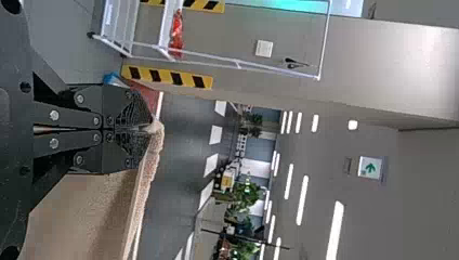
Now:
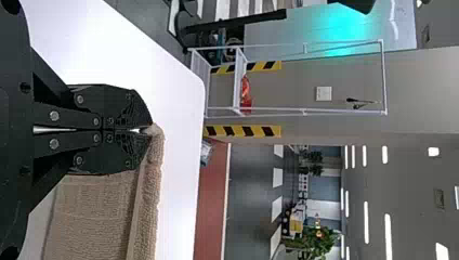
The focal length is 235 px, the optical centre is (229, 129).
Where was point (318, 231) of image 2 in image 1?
[247, 187]
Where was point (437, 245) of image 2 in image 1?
[337, 202]
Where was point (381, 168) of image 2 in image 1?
[310, 136]
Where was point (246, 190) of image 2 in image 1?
[178, 144]
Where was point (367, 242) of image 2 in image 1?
[286, 198]
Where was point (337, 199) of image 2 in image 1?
[269, 160]
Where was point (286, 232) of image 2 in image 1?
[218, 186]
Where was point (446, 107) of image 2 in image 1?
[371, 82]
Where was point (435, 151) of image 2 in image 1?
[354, 124]
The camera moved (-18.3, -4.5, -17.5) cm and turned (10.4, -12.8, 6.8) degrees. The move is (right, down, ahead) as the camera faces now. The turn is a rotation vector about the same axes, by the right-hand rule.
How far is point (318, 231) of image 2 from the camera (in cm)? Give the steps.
In image 1: (247, 187)
Lens distortion: small
Corrected for the turn = (247, 187) rotated by (-10.4, 12.8, -6.8) degrees = (315, 233)
Parallax in x = 315 - 318 = -3 px, too small to triangulate
Depth by eye ≈ 834.7 cm
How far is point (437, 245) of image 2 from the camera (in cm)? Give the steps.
In image 1: (337, 202)
Lens distortion: small
Corrected for the turn = (337, 202) rotated by (-10.4, 12.8, -6.8) degrees = (435, 248)
Parallax in y = 248 - 245 = 3 px, too small to triangulate
Depth by eye ≈ 313.7 cm
